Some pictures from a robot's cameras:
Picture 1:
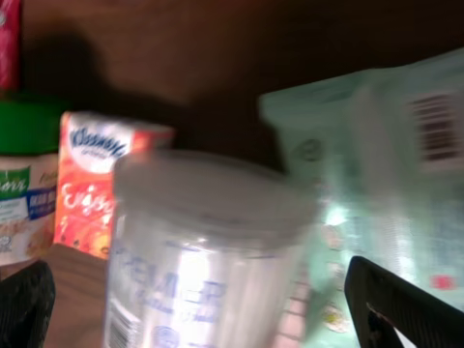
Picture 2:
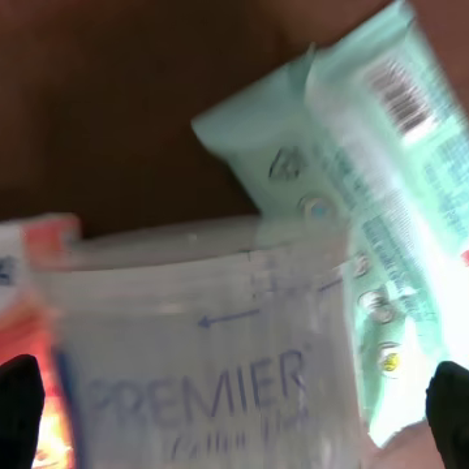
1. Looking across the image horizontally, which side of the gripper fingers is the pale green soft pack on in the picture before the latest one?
right
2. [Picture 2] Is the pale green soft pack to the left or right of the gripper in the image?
right
